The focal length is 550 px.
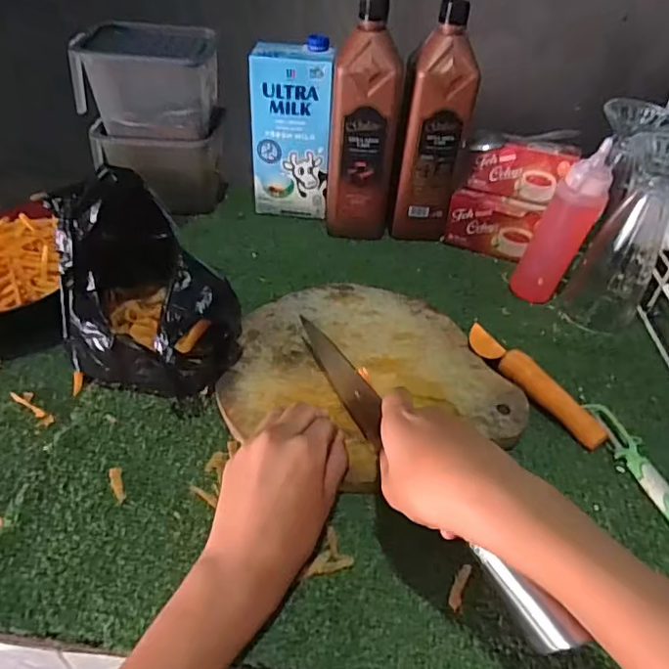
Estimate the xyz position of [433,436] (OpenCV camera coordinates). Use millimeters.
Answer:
(57, 59, 320)

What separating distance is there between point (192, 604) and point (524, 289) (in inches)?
18.55

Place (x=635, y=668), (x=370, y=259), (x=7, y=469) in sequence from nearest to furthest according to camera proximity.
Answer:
(x=635, y=668), (x=7, y=469), (x=370, y=259)

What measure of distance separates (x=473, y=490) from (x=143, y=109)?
60.7cm

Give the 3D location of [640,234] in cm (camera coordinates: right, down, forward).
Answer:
(31.3, -10.3, 56.7)

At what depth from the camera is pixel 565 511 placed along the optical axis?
0.269m

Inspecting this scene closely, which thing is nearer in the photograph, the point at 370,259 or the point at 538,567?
the point at 538,567

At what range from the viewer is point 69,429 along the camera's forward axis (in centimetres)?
45.2

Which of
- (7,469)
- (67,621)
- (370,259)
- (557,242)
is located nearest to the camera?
(67,621)

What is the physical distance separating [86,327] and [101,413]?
74 mm

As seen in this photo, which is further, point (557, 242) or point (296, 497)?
point (557, 242)

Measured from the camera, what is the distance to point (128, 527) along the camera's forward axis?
0.387m

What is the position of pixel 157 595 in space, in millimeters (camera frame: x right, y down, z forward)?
(-113, 167, 354)

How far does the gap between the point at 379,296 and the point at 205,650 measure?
36.6 centimetres

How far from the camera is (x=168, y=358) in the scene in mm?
407

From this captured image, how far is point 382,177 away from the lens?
2.138ft

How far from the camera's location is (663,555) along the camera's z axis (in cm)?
40.4

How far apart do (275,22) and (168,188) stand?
96.0cm

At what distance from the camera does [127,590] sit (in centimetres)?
35.5

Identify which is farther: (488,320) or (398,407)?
(488,320)

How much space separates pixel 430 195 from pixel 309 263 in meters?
0.170

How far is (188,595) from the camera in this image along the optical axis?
318 mm

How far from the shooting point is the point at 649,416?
51.2 centimetres
